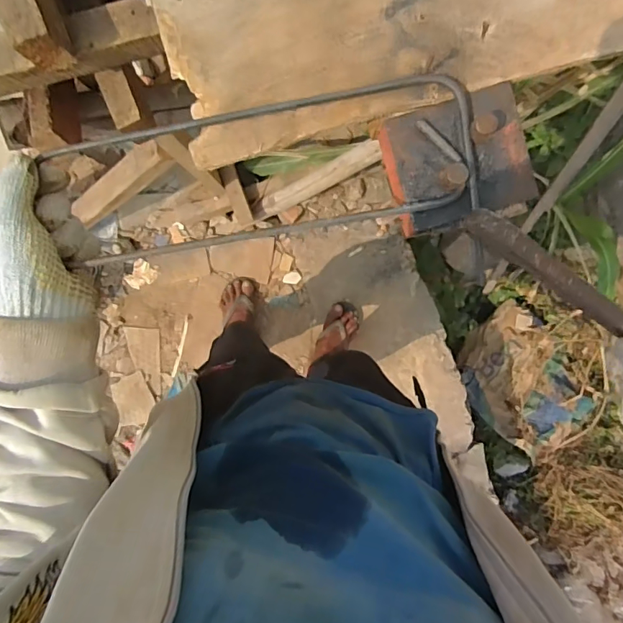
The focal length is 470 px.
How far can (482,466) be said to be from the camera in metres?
1.409

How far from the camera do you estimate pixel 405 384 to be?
1.420 meters

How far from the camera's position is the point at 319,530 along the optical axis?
1.044ft

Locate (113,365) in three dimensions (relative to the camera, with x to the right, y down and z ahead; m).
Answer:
(-0.590, 0.162, 1.407)

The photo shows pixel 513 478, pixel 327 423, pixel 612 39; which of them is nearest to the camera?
pixel 612 39

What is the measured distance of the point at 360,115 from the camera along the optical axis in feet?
1.203

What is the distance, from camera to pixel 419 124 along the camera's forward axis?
357 millimetres

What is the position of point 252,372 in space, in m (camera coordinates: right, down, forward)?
(-0.088, 0.091, 0.711)

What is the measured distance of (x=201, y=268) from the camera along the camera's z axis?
1.384 metres

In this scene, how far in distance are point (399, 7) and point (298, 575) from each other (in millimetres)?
390

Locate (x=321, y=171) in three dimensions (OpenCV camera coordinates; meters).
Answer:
(0.026, -0.351, 1.186)

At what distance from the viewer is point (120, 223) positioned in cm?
136.1

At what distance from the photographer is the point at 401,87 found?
358 mm

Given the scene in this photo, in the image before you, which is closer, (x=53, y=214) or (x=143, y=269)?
(x=53, y=214)

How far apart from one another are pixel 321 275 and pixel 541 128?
0.687m

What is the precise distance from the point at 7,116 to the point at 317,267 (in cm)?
92.8

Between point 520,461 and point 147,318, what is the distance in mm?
1445

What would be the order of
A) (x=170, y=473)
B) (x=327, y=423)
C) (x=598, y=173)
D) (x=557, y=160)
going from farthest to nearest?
(x=557, y=160) > (x=598, y=173) > (x=327, y=423) > (x=170, y=473)

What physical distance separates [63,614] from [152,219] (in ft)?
4.238

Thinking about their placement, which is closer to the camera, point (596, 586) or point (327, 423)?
point (327, 423)

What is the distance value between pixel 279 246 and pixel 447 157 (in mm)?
1026

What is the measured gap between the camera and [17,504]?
338 millimetres
